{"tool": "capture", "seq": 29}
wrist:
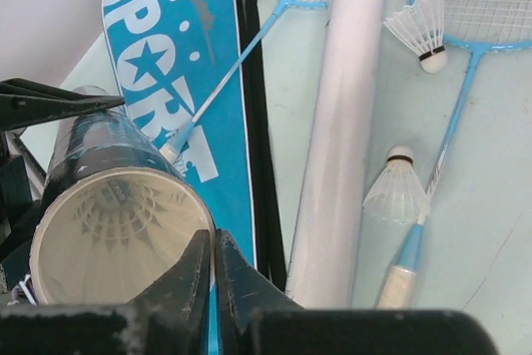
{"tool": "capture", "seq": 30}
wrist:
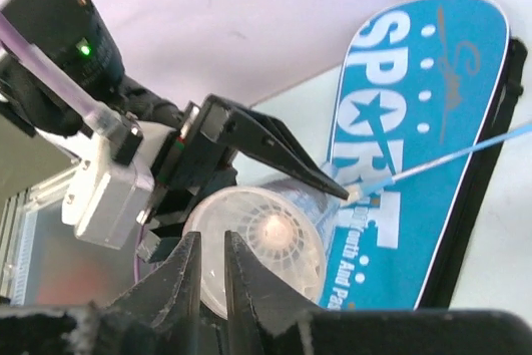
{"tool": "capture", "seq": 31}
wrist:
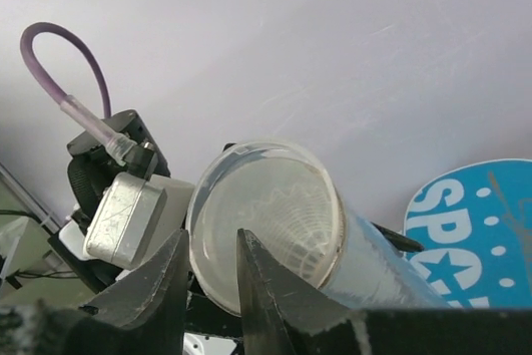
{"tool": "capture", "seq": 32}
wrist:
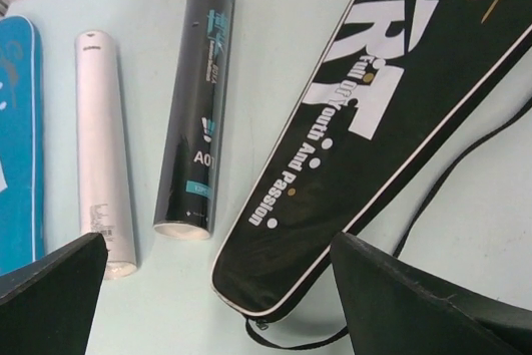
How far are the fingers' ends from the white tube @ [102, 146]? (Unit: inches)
16.7 inches.
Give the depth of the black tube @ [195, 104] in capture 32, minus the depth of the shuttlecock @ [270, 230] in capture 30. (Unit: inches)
11.6 inches.
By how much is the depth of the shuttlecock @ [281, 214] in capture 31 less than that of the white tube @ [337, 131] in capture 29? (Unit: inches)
10.3 inches.
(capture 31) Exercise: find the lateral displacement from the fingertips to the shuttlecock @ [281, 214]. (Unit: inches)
Right: 1.1 inches.
